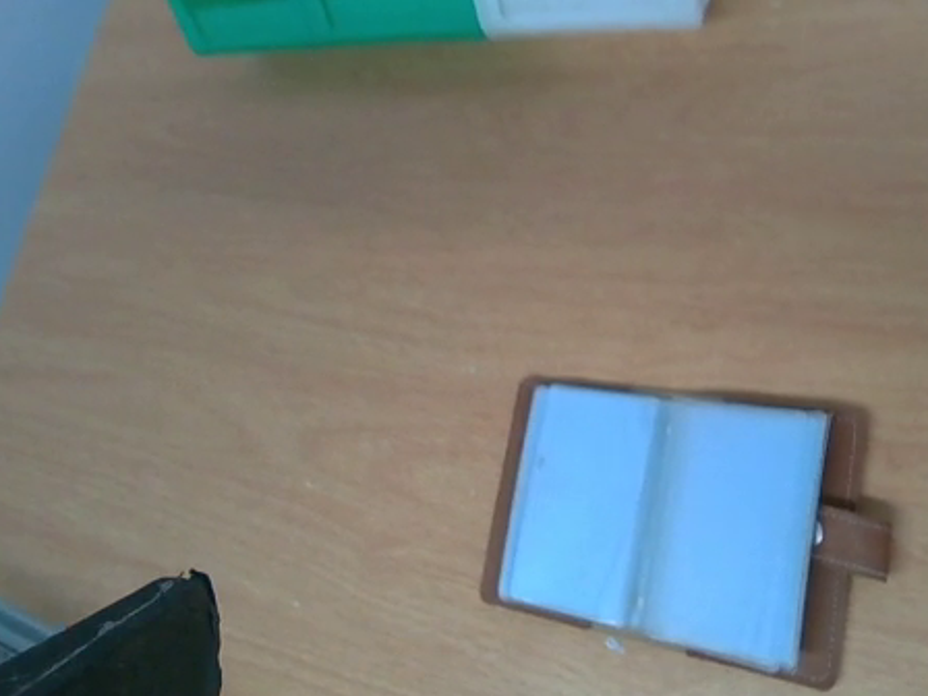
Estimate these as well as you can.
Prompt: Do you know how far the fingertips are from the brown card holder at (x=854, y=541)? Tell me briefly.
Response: From the fingertips, the distance to the brown card holder at (x=854, y=541) comes to 228 millimetres.

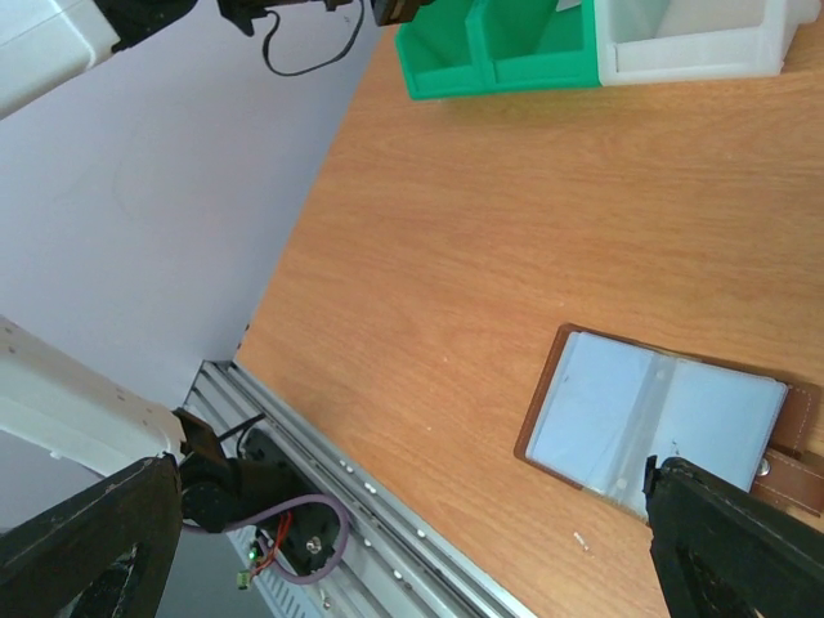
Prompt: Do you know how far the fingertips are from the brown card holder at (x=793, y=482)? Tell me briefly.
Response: From the fingertips, the distance to the brown card holder at (x=793, y=482) comes to 249 millimetres.

